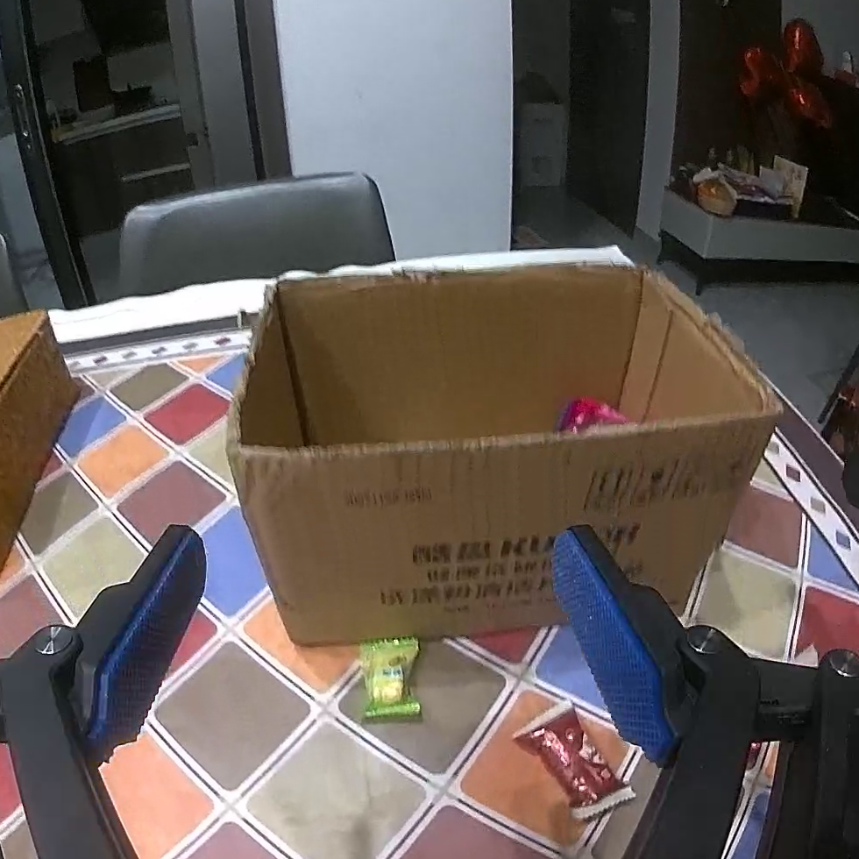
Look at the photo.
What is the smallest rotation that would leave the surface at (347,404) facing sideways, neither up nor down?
Around 0 degrees.
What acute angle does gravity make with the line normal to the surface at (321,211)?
Around 62 degrees.
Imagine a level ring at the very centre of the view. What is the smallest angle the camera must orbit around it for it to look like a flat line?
Around 41 degrees.
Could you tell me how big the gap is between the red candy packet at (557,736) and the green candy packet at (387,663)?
Around 5 centimeters.
